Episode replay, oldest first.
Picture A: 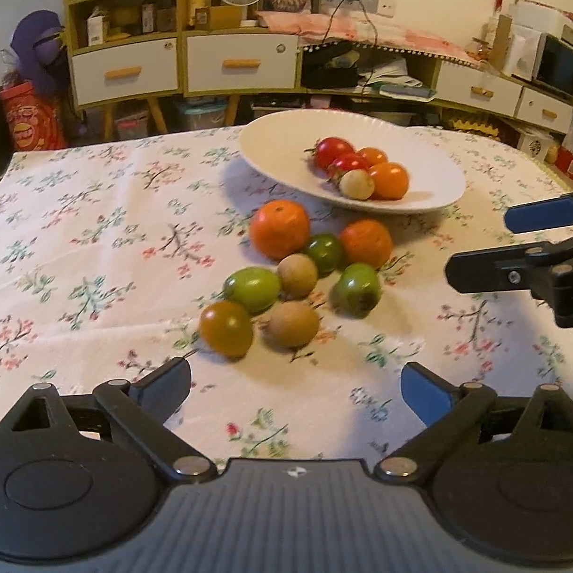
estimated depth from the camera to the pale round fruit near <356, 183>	265 mm
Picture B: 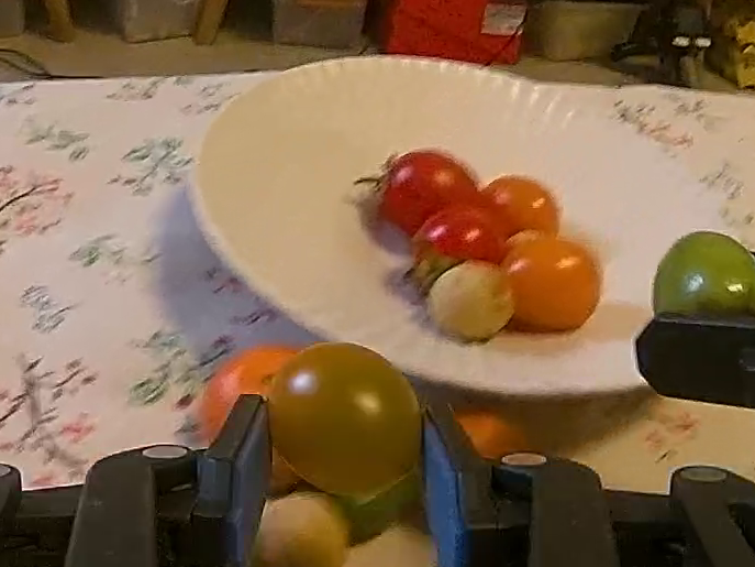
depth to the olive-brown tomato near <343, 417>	144 mm
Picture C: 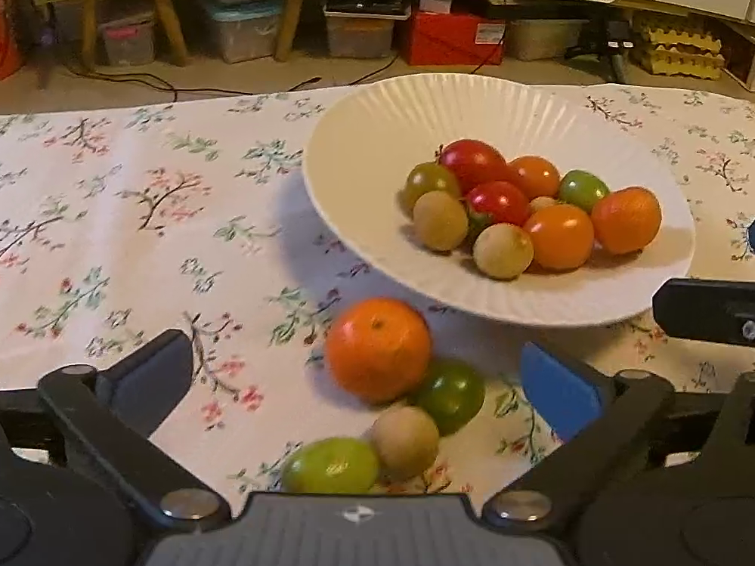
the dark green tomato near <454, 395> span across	25 mm
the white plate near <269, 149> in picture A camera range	311 mm
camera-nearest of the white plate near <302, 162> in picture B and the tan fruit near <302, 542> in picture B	The tan fruit
